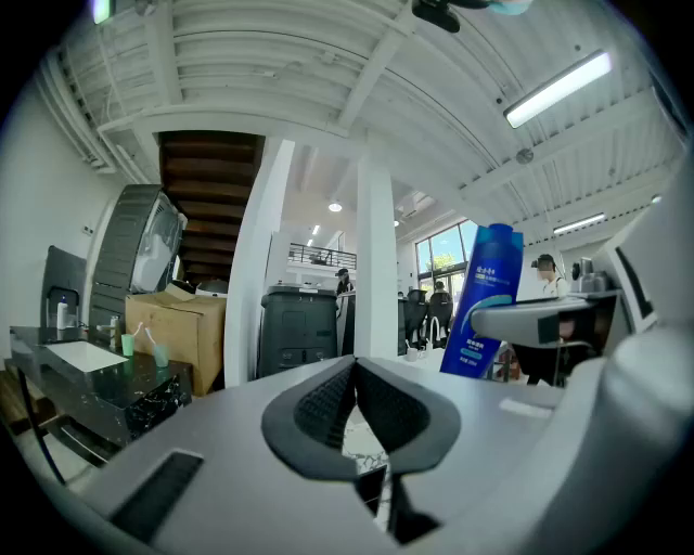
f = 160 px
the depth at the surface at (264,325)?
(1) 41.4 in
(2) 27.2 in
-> 1
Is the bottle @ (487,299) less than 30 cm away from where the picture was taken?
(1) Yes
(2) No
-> 1
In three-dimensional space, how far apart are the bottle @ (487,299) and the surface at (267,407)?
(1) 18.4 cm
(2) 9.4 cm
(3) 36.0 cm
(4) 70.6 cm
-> 1
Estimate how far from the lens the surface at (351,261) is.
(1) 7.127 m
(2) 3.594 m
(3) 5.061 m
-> 1
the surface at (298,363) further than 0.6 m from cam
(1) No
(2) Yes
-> 2
